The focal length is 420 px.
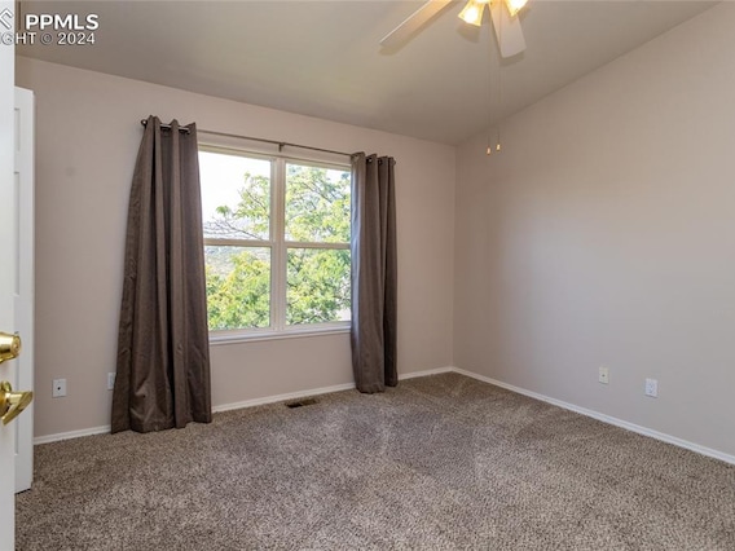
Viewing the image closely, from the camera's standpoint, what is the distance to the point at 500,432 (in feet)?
9.64

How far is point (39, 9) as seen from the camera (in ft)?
7.20

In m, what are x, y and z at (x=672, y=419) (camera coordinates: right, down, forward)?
(2.04, 0.97, 2.88)

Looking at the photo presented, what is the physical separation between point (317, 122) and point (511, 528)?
324cm

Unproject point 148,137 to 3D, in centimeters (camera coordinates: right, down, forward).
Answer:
(-149, -93, 275)

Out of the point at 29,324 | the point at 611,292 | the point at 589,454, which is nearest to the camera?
the point at 29,324

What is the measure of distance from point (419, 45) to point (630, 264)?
218 cm

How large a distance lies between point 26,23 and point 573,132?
3800 millimetres

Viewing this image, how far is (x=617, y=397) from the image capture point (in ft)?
10.4

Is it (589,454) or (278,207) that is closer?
(589,454)

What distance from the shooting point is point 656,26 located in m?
2.85

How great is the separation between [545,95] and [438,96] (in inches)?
36.7

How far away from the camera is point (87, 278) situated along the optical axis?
269 centimetres

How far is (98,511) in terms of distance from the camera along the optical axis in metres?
1.87

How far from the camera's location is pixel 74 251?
104 inches

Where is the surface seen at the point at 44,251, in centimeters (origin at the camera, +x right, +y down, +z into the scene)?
(-205, -15, 255)

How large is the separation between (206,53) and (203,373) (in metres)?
2.17

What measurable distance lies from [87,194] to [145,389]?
53.5 inches

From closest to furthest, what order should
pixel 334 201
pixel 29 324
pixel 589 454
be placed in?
pixel 29 324 < pixel 589 454 < pixel 334 201

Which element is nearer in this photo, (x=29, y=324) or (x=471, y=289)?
(x=29, y=324)

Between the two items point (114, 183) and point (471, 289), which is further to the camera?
point (471, 289)

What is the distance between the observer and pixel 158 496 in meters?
2.01

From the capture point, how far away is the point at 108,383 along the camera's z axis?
277 cm
